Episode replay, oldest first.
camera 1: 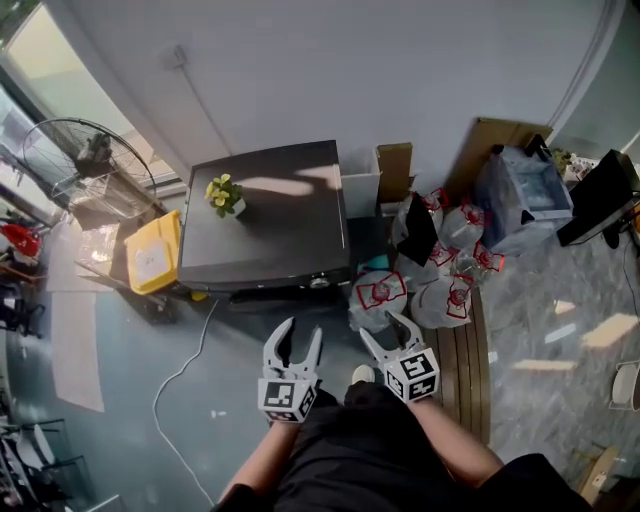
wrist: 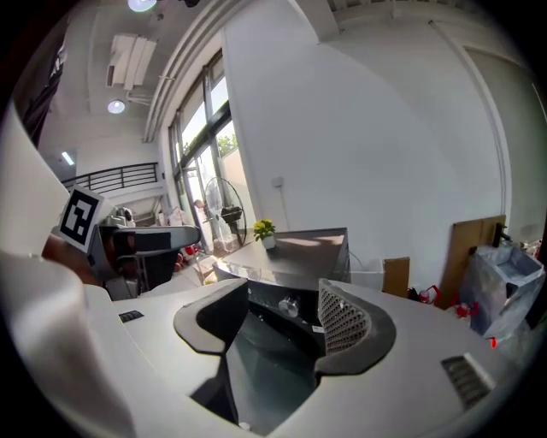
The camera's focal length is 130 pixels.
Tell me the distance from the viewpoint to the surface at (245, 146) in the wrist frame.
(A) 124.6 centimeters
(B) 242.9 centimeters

(A)

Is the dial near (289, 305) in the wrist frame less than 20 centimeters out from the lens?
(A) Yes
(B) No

(B)

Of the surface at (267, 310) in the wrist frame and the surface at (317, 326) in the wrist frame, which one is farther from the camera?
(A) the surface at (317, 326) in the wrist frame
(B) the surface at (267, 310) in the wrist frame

(B)

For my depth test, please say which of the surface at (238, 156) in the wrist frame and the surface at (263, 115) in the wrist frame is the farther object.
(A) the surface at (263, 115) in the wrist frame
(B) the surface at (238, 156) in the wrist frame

(B)

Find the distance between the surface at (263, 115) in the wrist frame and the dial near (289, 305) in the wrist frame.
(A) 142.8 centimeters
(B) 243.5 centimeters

(A)

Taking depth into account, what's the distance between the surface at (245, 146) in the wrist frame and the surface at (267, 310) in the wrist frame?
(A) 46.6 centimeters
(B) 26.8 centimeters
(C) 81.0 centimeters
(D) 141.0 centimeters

(D)

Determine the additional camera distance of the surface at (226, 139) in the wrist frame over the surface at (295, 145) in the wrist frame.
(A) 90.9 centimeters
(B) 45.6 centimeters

(A)

